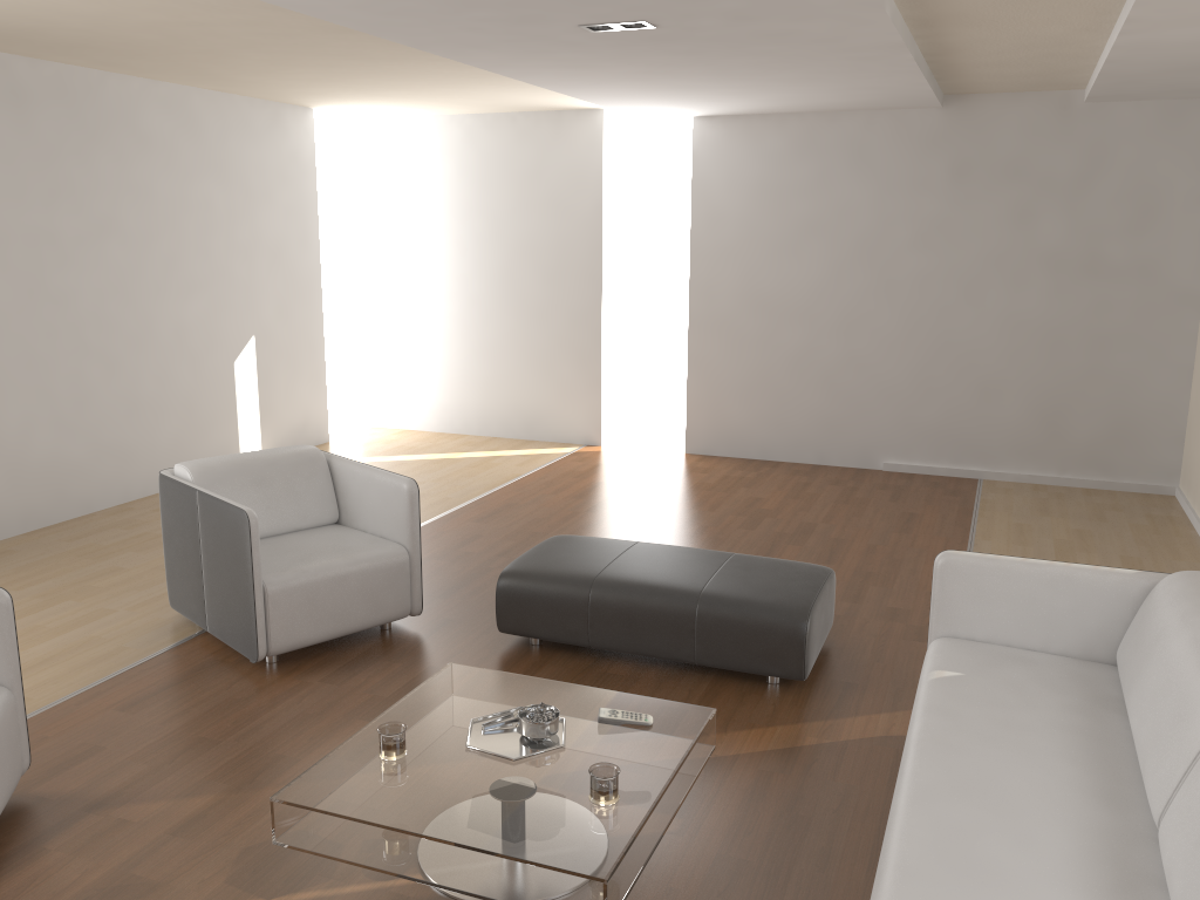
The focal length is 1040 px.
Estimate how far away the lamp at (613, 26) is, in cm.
426.5
